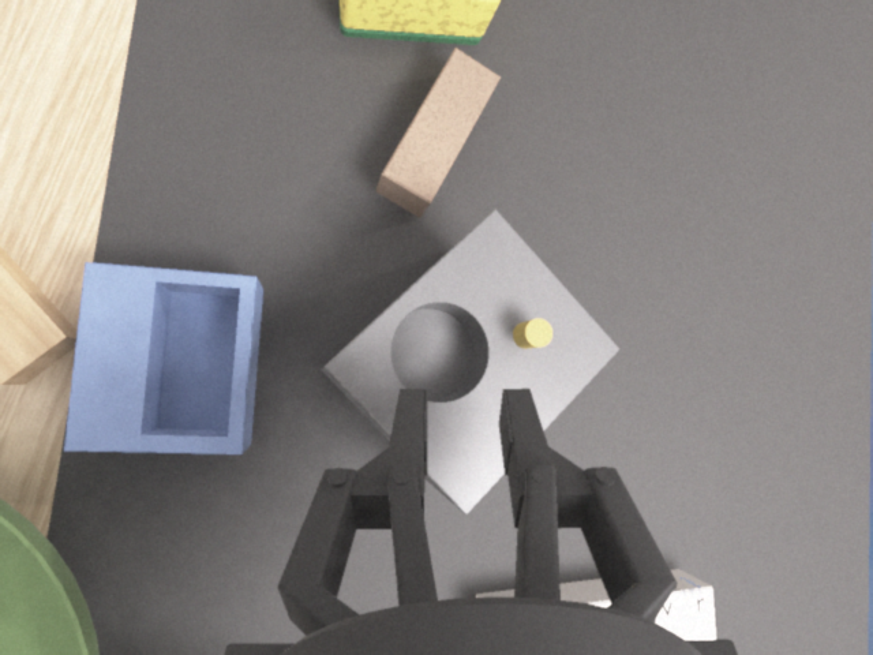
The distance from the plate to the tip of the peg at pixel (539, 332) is 0.5 inches.
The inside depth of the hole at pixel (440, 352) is 0.8 inches.
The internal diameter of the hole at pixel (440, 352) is 1.4 inches.
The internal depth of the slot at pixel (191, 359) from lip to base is 1.0 inches.
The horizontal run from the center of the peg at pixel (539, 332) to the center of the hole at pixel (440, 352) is 1.2 inches.
